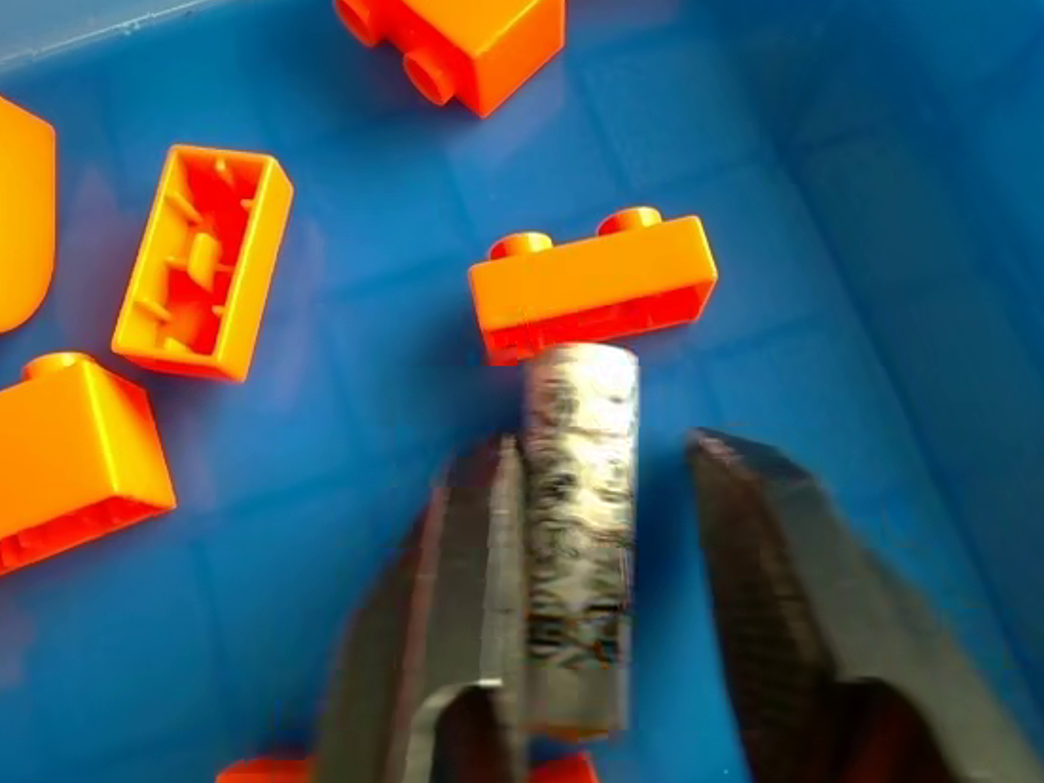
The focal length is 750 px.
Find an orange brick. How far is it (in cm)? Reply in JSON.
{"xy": [594, 283], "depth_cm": 9.6}
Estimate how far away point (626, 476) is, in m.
0.093
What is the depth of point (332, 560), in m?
0.100
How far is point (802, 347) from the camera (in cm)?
10.4
